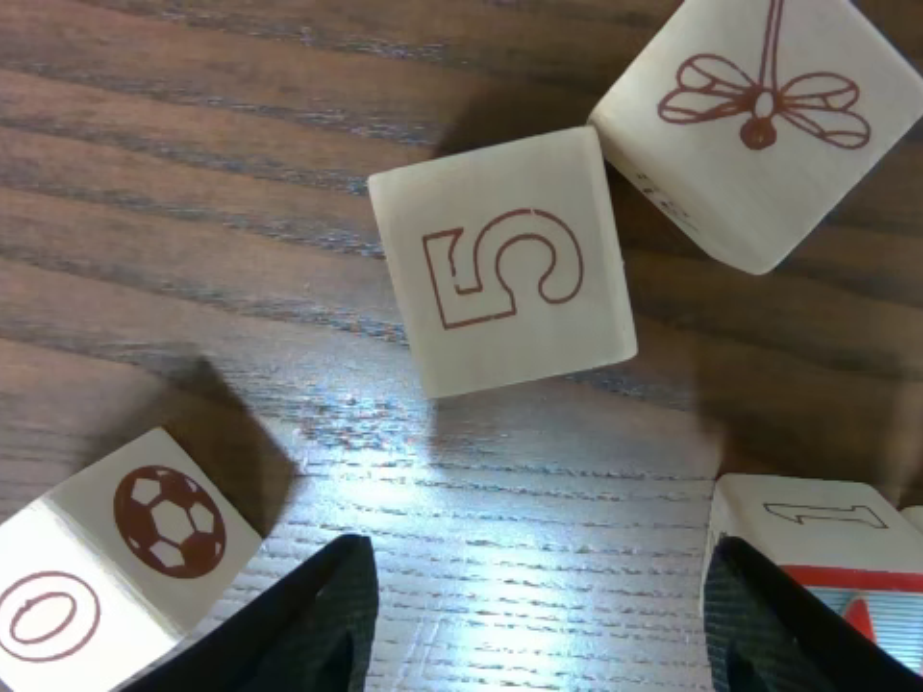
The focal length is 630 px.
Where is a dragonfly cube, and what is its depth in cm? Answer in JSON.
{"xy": [820, 525], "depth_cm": 10.0}
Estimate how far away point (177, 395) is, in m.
0.116
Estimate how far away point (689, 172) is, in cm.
7.6
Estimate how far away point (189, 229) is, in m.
0.109
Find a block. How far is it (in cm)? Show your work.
Location: (495, 214)
Endpoints: (480, 150), (530, 379)
Size in the image = sqrt((530 - 480)^2 + (379 - 150)^2) = 234 px
Physical size: about 2.9 cm
Depth = focal length * physical size / size in the image = 630 * 2.9 / 234 = 7.8 cm
